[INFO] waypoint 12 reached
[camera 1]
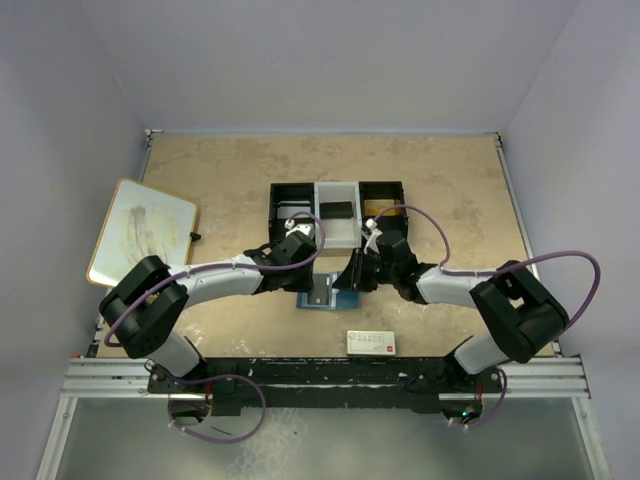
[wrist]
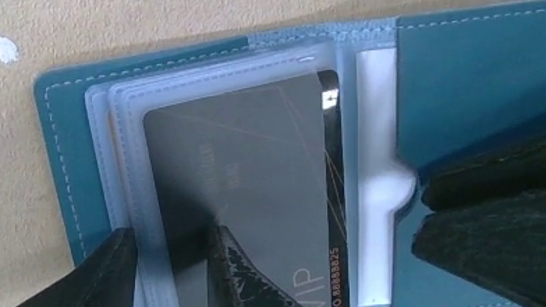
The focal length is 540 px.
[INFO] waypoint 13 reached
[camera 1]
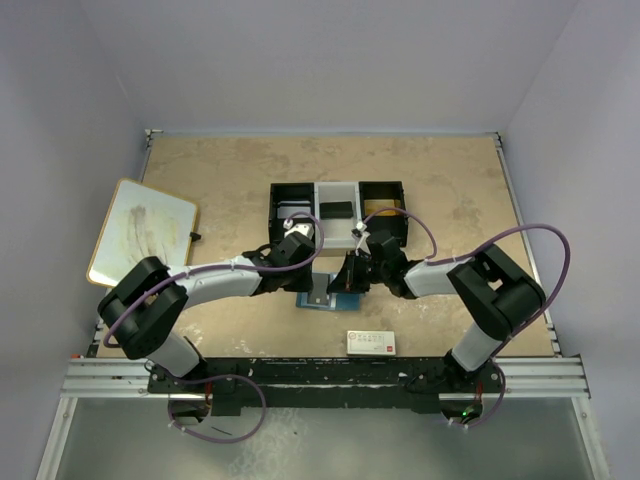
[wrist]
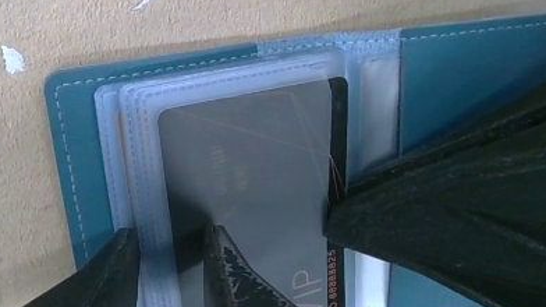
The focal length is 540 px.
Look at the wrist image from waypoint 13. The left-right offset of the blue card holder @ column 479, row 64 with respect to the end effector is 3.6 inches to the right.
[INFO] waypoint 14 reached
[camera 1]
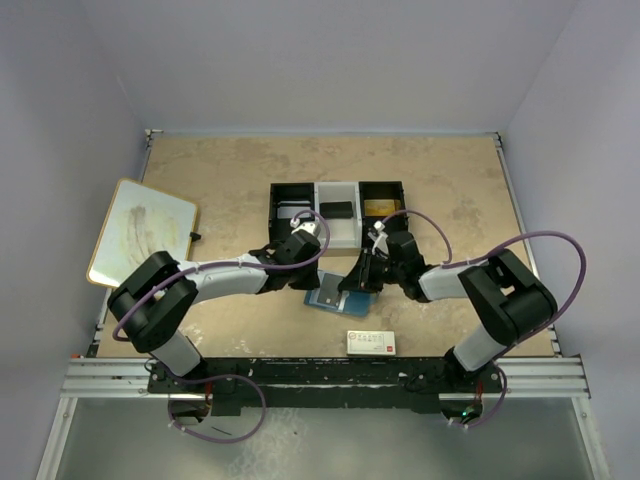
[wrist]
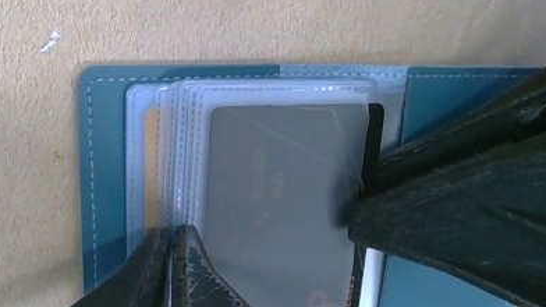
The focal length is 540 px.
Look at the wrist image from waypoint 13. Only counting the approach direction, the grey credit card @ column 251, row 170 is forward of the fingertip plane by 0.7 inches.
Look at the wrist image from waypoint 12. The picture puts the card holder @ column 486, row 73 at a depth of 6.1 inches.
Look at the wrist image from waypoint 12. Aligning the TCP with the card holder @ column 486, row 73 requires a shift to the right.
